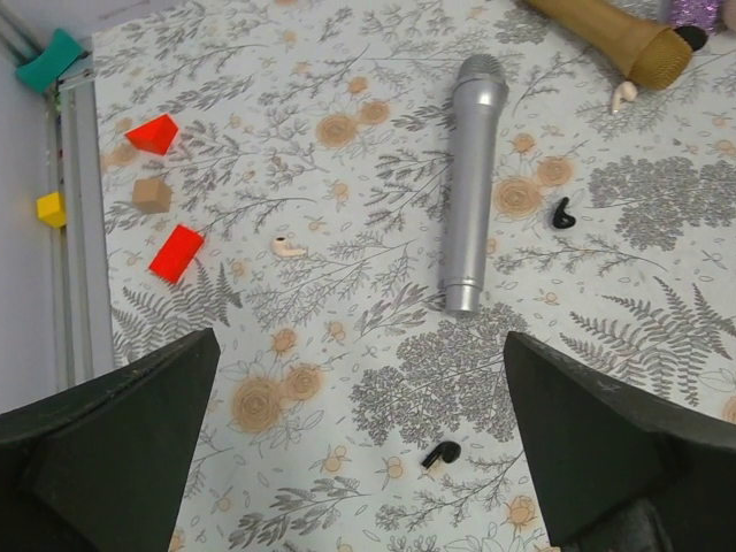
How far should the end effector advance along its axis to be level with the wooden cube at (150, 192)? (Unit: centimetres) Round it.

28 cm

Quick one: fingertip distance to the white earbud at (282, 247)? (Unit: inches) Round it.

12 in

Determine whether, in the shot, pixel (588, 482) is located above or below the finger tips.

below

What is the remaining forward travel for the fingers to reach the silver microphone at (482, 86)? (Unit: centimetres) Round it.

31 cm

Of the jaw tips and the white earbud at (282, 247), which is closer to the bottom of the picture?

the jaw tips

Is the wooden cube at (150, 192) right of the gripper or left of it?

left

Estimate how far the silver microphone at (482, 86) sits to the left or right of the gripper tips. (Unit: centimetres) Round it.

right: 10 cm

